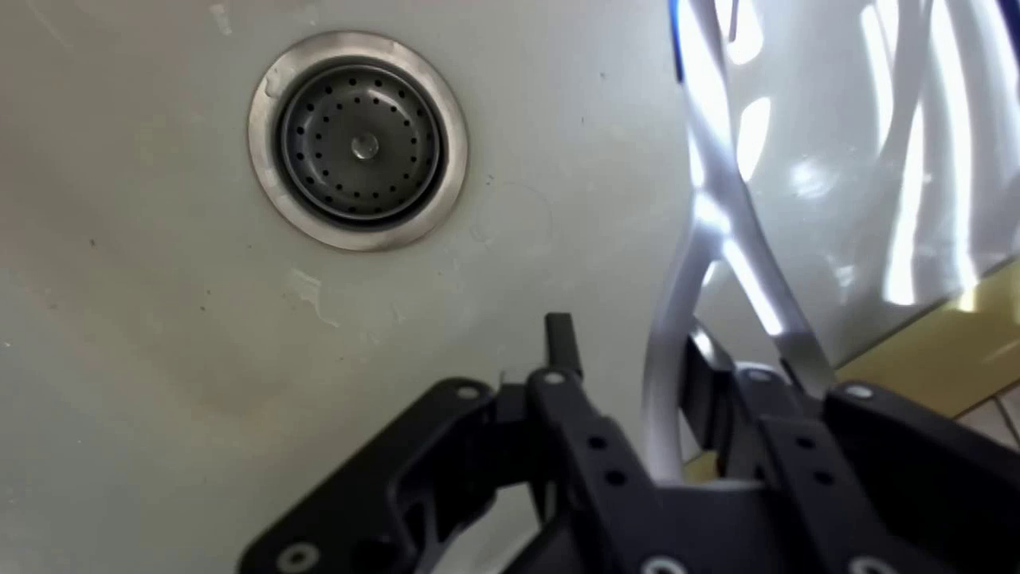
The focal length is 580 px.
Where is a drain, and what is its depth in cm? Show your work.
Location: (355, 122)
Opposite edges: (249, 141), (466, 141)
Apparent span = 466 - 249 = 217 px
Real span ≈ 11.0 cm
Distance from the camera = focal length * real span / apparent span = 580 * 11.0 / 217 = 29.4 cm
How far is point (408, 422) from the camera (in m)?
0.109
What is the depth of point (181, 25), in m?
0.276
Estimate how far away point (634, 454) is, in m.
0.095
